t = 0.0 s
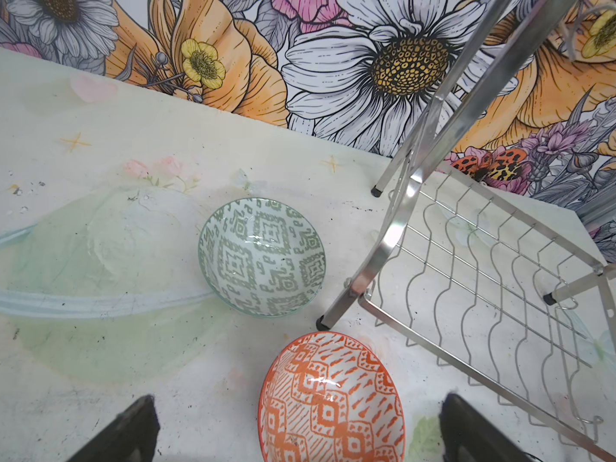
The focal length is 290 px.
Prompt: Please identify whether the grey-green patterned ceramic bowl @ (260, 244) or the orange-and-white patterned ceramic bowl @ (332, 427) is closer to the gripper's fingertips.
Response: the orange-and-white patterned ceramic bowl

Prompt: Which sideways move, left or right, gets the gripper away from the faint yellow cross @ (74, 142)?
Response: right

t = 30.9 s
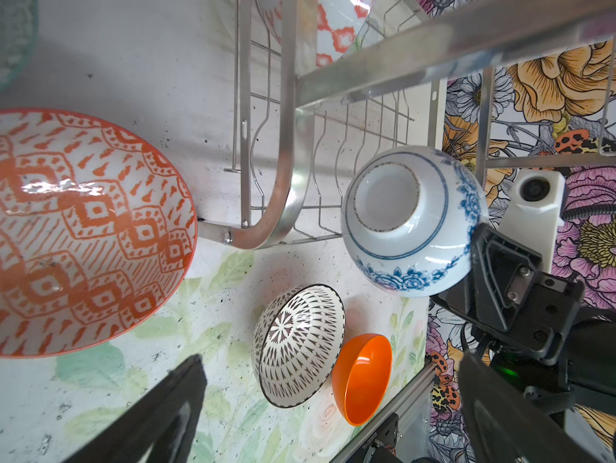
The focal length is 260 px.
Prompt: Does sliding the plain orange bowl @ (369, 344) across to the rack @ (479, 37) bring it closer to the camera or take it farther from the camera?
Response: closer

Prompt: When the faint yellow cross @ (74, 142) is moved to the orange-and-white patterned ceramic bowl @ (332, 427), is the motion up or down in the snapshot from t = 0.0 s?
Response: down

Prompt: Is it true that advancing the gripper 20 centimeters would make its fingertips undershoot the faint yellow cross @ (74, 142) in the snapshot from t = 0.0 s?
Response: yep

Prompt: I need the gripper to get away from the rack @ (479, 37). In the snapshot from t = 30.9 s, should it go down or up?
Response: down

